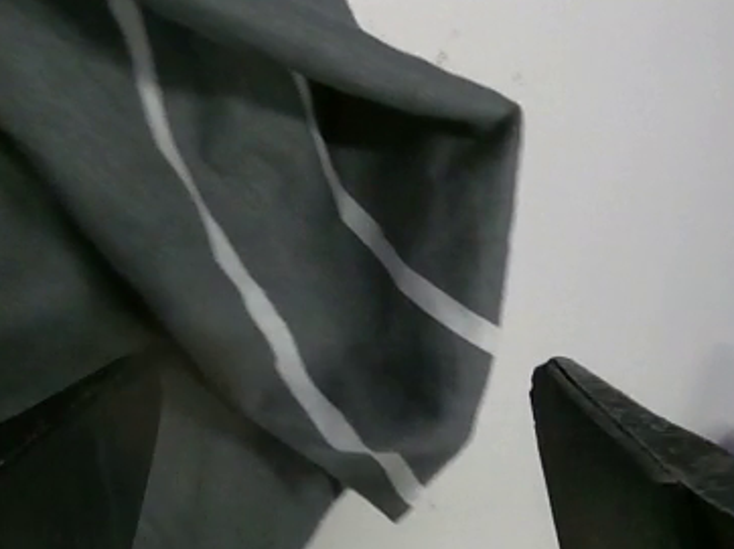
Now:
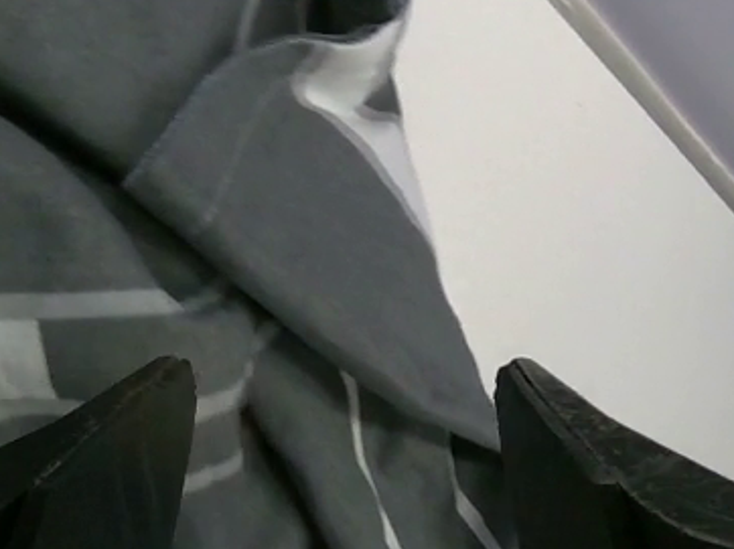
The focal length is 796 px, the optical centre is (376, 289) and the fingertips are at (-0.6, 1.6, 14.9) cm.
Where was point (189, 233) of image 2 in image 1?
out of view
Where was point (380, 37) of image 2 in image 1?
out of view
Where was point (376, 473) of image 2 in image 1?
[196, 166]
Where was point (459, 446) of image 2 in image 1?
[329, 117]
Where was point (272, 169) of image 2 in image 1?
out of view
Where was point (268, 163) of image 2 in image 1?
out of view
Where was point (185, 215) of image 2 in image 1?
out of view
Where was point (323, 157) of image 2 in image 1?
out of view
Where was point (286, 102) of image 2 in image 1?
out of view
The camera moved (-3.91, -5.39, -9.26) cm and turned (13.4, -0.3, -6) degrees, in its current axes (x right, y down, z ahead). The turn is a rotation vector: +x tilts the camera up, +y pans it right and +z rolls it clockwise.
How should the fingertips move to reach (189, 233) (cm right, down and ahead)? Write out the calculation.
Same point in image 1: out of view, so can't triangulate
Depth by eye ≈ 20.1 cm
Right of the camera = (x - centre x) · depth / focal length = (189 - 376) · 20.1 / 796 = -4.7 cm
Down from the camera = (y - centre y) · depth / focal length = (233 - 289) · 20.1 / 796 = -1.4 cm
From the fingertips = (right, down, depth) - fingertips = (-4.7, -1.4, 20.1) - (-0.6, 1.6, 14.9) = (-4.1, -3.0, 5.2) cm
Between the fingers? no
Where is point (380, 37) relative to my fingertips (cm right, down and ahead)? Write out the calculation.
Same point in image 1: out of view, so can't triangulate
Depth by eye ≈ 23.7 cm
Right of the camera = (x - centre x) · depth / focal length = (380 - 376) · 23.7 / 796 = 0.1 cm
Down from the camera = (y - centre y) · depth / focal length = (37 - 289) · 23.7 / 796 = -7.5 cm
From the fingertips = (right, down, depth) - fingertips = (0.1, -7.5, 23.7) - (-0.6, 1.6, 14.9) = (0.7, -9.1, 8.8) cm
Between the fingers? no
